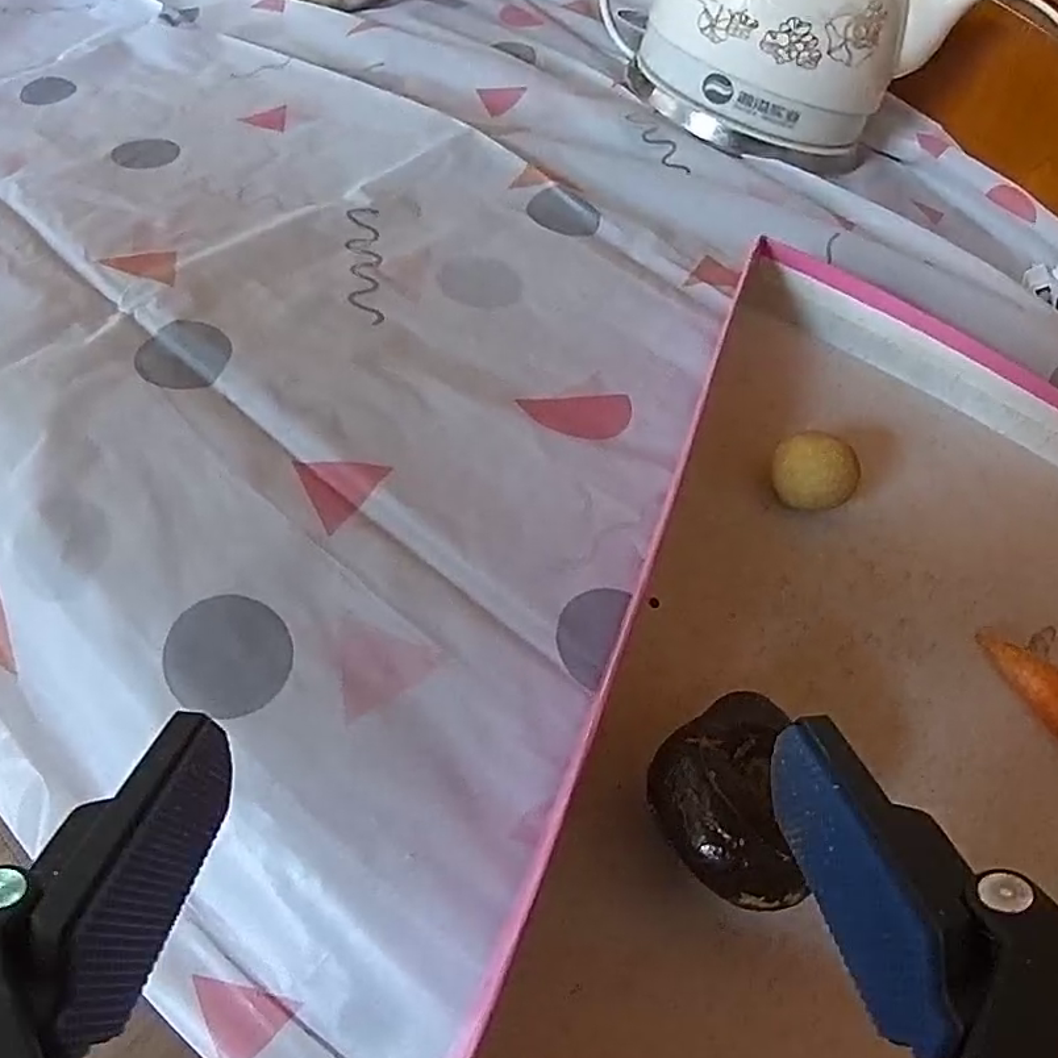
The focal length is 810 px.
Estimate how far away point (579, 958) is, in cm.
14.7
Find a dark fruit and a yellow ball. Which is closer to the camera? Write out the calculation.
Dark fruit: at (717, 821), depth ~ 14.0 cm
Yellow ball: at (816, 473), depth ~ 22.4 cm
Depths: 14.0 < 22.4
Closer to the camera: dark fruit
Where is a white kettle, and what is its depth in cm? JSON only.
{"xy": [770, 5], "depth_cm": 34.9}
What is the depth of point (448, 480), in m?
0.222
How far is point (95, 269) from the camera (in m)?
0.250
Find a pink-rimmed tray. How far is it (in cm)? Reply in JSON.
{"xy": [857, 636], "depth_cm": 21.4}
